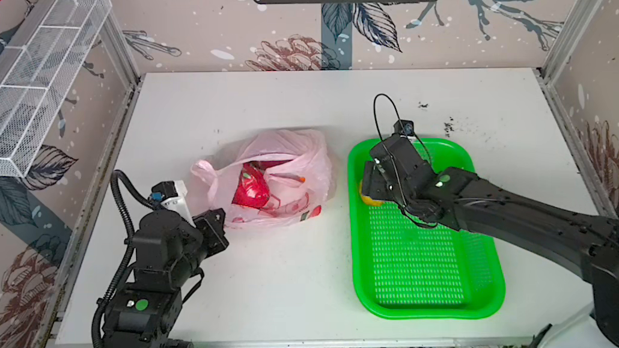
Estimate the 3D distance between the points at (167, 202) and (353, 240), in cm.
34.4
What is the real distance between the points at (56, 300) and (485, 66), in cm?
121.4
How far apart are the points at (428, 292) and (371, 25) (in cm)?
68.2
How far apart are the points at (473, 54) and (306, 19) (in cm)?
48.8
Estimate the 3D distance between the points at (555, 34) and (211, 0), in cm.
93.4
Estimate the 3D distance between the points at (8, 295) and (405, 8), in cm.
105.6
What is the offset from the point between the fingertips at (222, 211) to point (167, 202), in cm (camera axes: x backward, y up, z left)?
10.6, 3.9, 6.7
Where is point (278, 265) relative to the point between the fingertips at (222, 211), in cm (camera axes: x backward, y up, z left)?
-7.3, -12.8, -9.8
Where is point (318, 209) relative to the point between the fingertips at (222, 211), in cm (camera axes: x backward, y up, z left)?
-4.3, -0.6, -18.0
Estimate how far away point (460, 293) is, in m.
0.851
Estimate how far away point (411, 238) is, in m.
0.920
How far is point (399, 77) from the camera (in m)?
1.250
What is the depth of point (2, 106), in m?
0.735
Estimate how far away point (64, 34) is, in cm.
90.0
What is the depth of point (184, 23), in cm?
116.2
